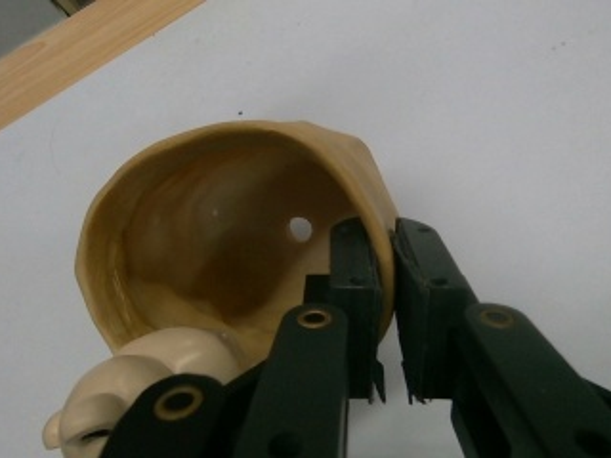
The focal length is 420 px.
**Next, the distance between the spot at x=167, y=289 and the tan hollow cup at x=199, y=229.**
0.024 meters.

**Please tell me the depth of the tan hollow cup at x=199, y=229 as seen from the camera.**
0.158 meters.

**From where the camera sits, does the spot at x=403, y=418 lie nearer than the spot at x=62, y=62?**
Yes.

